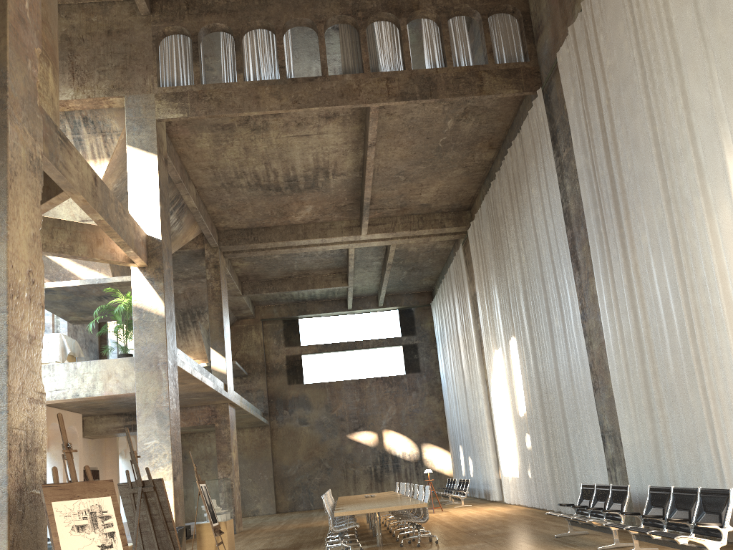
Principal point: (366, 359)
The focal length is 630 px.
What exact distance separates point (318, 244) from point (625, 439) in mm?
12886

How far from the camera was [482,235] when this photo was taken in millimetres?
18537

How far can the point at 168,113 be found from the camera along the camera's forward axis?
41.8 ft

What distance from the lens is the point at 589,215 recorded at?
436 inches

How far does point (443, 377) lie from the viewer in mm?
27380

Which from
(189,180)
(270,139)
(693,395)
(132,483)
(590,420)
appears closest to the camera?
(132,483)

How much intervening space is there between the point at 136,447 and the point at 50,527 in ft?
62.8

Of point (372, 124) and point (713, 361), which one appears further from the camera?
point (372, 124)

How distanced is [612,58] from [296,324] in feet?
68.8

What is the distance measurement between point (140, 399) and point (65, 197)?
4046mm

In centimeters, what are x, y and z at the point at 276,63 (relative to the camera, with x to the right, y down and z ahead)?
(-191, -630, 1337)

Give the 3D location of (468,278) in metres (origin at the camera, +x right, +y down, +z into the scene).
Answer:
(3.43, -2.75, 21.14)

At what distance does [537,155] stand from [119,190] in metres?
9.43

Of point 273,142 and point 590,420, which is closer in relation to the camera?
point 590,420

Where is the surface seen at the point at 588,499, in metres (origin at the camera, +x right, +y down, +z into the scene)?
(3.61, 2.26, 10.21)

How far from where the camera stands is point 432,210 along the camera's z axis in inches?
791

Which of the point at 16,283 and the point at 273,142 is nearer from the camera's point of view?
the point at 16,283

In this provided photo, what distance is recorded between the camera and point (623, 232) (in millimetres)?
9932

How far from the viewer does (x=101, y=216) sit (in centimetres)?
979

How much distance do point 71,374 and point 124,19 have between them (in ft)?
24.4

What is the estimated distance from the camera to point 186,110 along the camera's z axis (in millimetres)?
12753

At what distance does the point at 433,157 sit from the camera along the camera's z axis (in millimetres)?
16630

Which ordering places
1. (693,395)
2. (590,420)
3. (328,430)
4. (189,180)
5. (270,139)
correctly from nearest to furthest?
(693,395)
(590,420)
(270,139)
(189,180)
(328,430)
